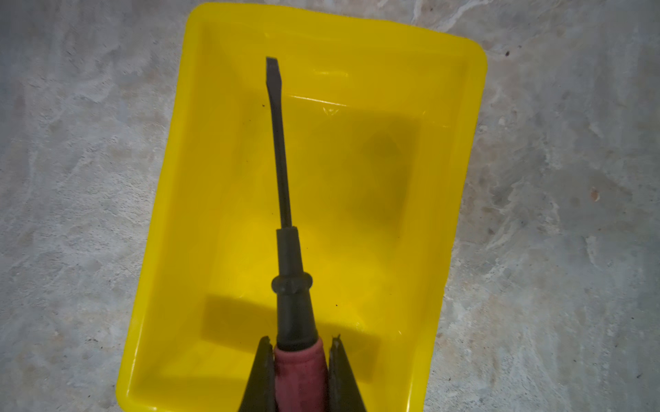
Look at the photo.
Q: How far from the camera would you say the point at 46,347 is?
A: Somewhere near 0.233 metres.
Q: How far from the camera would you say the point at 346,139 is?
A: Somewhere near 0.204 metres.
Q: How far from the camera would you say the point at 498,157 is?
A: Somewhere near 0.198 metres.
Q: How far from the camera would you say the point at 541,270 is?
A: Somewhere near 0.193 metres.
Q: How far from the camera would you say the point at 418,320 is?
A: Somewhere near 0.135 metres.
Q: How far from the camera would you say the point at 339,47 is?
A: Somewhere near 0.143 metres.
